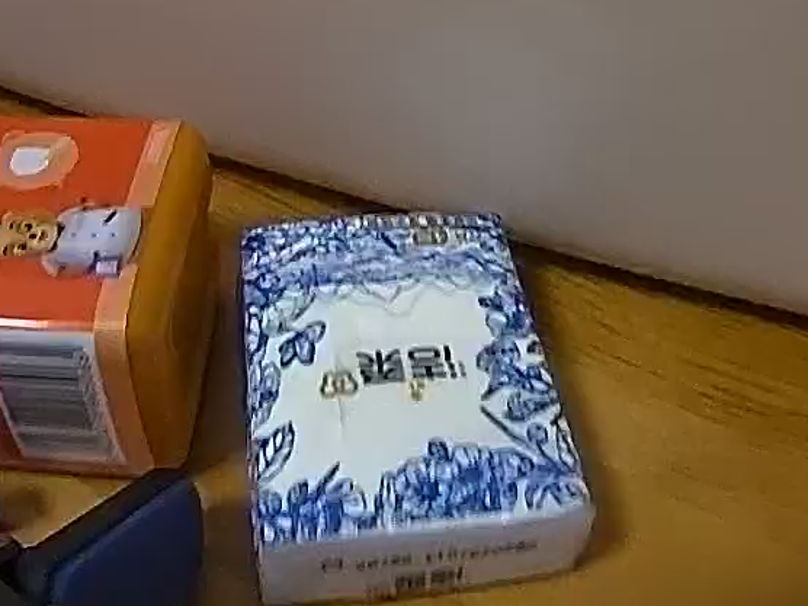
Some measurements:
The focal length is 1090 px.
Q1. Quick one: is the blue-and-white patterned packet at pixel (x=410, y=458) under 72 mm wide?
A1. Yes

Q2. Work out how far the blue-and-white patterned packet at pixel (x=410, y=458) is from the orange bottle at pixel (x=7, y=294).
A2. The distance of the blue-and-white patterned packet at pixel (x=410, y=458) from the orange bottle at pixel (x=7, y=294) is about 62 mm.

